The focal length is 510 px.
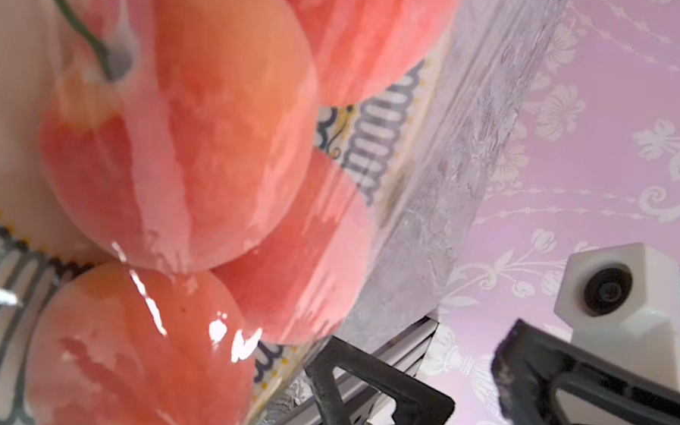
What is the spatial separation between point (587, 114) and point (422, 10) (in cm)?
55.2

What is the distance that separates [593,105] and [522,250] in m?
0.149

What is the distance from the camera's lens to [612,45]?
613mm

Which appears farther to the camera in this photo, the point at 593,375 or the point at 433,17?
the point at 593,375

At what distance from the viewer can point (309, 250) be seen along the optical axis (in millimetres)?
119

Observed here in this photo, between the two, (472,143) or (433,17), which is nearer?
(433,17)

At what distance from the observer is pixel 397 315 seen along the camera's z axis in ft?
1.504

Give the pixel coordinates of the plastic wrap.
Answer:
(159,325)

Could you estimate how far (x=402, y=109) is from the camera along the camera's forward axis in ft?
0.607

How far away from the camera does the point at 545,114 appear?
63.3cm

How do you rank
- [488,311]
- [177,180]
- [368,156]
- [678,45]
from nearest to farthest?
[177,180] → [368,156] → [678,45] → [488,311]

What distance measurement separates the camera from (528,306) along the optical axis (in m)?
0.643

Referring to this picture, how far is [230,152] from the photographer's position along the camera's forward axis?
7.9 centimetres

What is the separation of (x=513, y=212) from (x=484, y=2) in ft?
1.133

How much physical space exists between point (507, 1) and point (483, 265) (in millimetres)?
337

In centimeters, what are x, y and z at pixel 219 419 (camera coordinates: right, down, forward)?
(-2.3, 3.8, 9.4)

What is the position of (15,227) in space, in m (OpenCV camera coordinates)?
(-0.061, 0.002, 0.086)

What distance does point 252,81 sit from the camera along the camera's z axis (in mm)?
78
